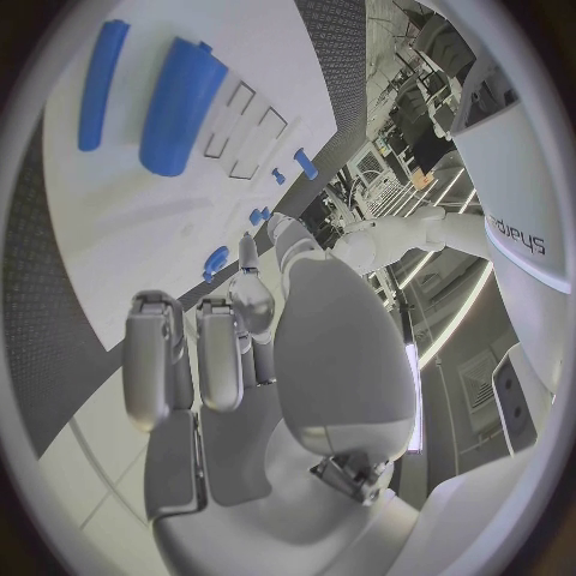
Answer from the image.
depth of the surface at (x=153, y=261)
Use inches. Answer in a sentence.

The distance between the lens and the surface at (x=153, y=261) is 6.2 in.

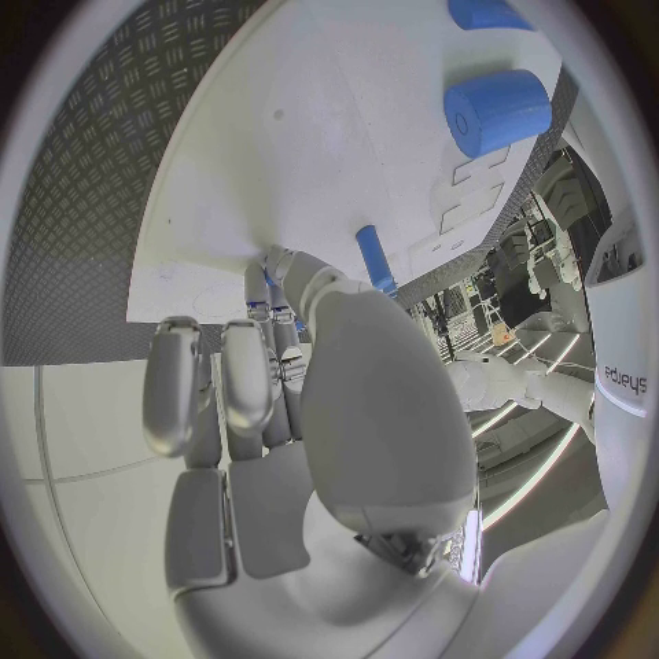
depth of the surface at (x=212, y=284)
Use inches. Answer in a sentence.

The distance between the lens and the surface at (x=212, y=284) is 5.8 in.

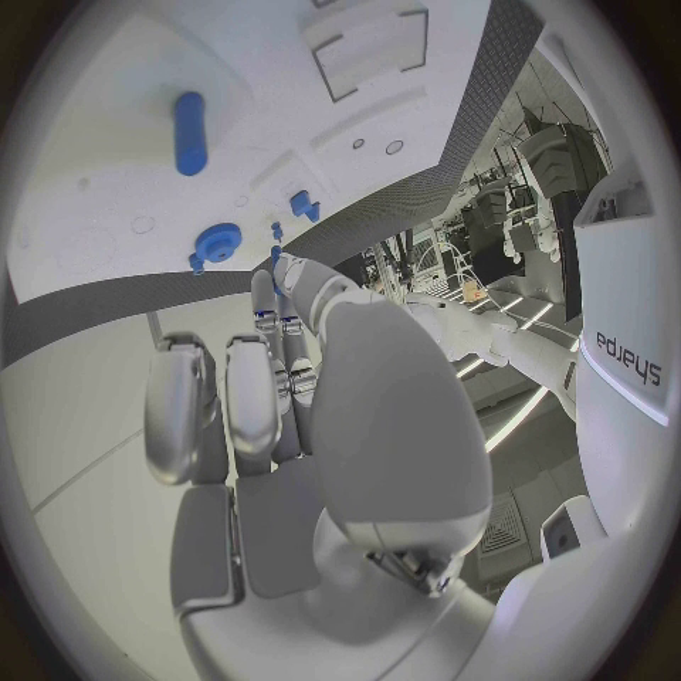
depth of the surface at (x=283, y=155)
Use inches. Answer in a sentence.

The distance between the lens and the surface at (x=283, y=155) is 5.5 in.

